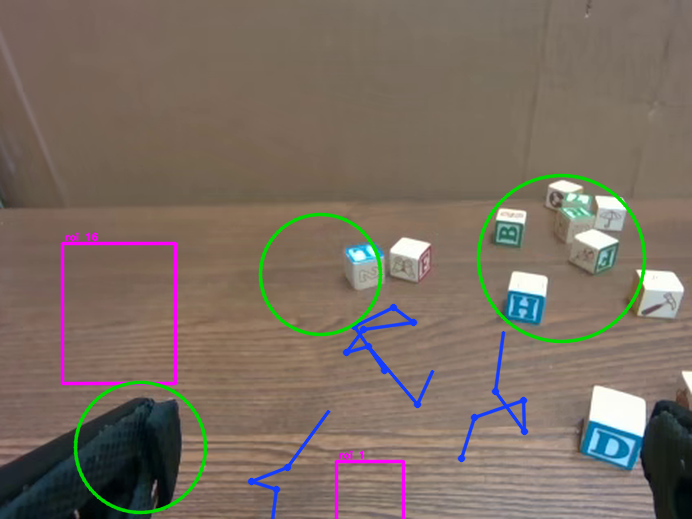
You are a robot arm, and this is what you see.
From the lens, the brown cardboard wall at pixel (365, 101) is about 57.0cm away.
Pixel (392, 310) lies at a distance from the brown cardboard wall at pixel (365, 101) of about 28.8cm.
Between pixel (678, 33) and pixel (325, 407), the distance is 54.7cm.
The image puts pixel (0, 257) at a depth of 54.8cm.
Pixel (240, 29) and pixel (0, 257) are 36.5cm apart.
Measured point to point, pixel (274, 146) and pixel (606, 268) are 42.1cm apart.
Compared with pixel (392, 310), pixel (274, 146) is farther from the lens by 21.2cm.
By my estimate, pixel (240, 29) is 55.0cm from the camera.
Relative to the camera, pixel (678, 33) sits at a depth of 48.4cm.
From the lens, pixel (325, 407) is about 31.7cm away.
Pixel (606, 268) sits 43.3cm from the camera.
